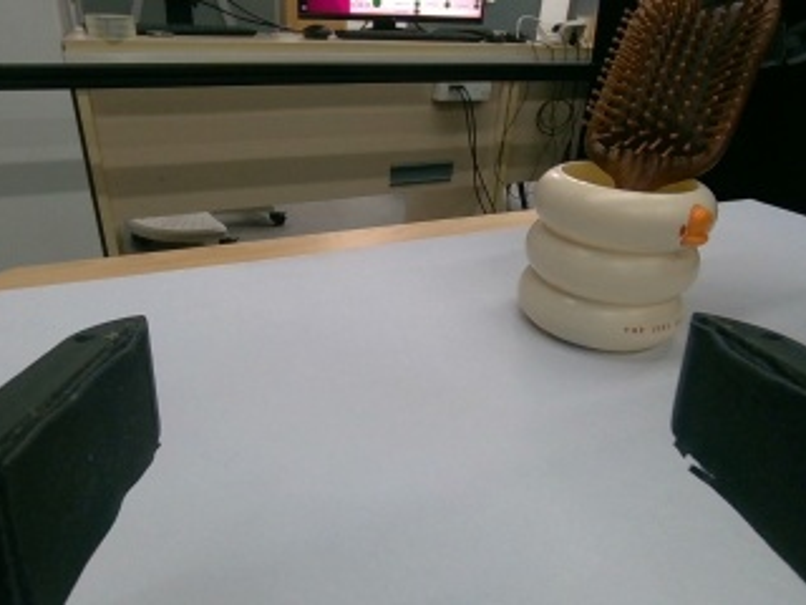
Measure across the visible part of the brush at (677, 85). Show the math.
Real size ≈ 8.0 cm
Edge pixels: (610, 58), (740, 111)
Size in the image = √((740 - 610)² + (111 - 58)²) = 140 px
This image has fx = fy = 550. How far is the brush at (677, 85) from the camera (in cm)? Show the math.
Depth = focal length × real size / size in the image = 550 × 8.0 / 140 = 31.4 cm
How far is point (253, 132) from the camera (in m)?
1.414
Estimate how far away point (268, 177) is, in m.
1.495
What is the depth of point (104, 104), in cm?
124.3
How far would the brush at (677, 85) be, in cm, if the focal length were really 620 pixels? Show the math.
Depth = focal length × real size / size in the image = 620 × 8.0 / 140 = 35.4 cm
